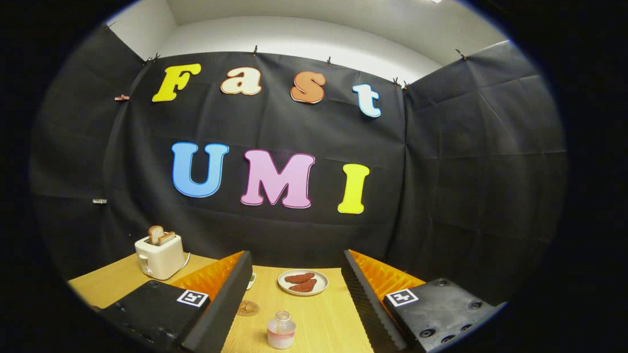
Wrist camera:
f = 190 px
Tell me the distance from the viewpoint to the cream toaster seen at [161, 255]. 40.4 cm
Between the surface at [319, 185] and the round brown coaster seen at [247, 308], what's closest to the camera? the round brown coaster seen at [247, 308]
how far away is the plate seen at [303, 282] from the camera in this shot 61.2 cm
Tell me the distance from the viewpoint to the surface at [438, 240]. 73.8 cm
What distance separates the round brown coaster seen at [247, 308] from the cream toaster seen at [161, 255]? 34.7 cm
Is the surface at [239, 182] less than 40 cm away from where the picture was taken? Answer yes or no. no
